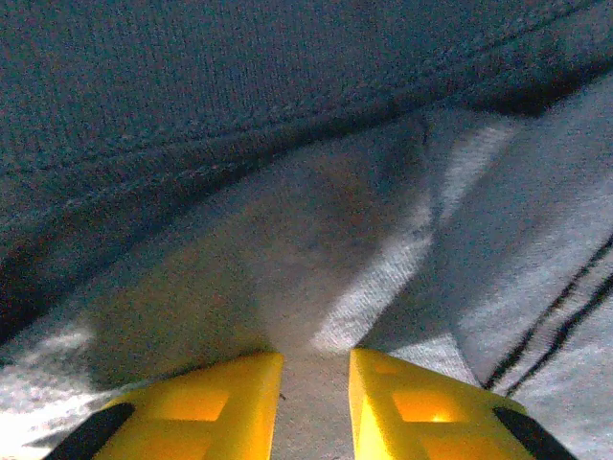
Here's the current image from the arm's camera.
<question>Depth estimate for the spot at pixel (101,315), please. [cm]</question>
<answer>6.7</answer>
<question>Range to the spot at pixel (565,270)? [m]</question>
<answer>0.092</answer>
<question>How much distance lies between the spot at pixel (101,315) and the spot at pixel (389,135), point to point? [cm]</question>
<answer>6.2</answer>
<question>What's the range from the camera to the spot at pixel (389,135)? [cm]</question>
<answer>6.9</answer>
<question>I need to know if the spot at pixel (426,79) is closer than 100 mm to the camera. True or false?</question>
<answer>true</answer>
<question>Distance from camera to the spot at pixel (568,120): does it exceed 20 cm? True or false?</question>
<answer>false</answer>
